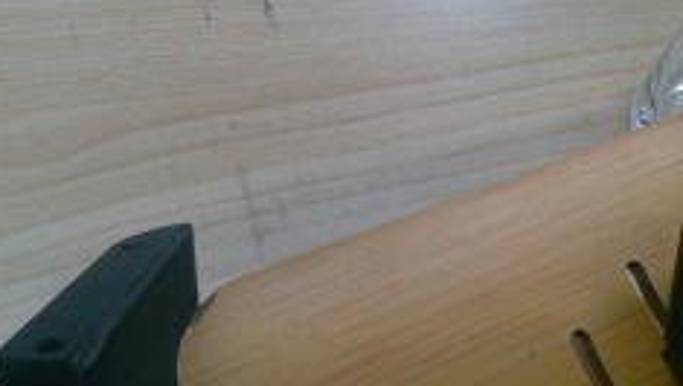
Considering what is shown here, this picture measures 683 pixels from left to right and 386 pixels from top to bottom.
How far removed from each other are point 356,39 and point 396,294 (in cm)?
14.9

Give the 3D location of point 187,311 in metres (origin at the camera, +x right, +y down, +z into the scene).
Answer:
(-0.021, 0.017, 0.089)

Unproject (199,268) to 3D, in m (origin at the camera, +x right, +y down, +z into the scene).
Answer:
(-0.038, 0.021, 0.173)

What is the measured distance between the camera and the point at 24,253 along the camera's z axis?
0.552 ft

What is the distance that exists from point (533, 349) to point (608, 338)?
0.011 metres

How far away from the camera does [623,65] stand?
0.763 feet

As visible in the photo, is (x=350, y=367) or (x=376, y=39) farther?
(x=376, y=39)

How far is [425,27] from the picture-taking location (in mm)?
229

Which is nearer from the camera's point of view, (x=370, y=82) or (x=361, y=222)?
(x=361, y=222)

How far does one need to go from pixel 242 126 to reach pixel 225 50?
0.102 feet

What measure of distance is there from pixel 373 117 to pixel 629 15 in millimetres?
121

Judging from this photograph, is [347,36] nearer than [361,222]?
No

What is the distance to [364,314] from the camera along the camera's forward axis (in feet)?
0.287

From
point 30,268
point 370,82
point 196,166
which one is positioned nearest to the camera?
point 30,268

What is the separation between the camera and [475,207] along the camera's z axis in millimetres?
94

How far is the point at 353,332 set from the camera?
0.087 metres

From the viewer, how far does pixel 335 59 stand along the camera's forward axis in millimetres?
216

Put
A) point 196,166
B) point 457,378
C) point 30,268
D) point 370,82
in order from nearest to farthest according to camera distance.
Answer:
point 457,378, point 30,268, point 196,166, point 370,82

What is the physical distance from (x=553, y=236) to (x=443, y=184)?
10.3cm

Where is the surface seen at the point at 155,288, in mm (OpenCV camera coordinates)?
(-23, 12, 80)

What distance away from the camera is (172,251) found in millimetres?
86

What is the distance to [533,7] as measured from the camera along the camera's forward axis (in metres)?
0.242

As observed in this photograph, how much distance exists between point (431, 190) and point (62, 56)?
0.401 feet
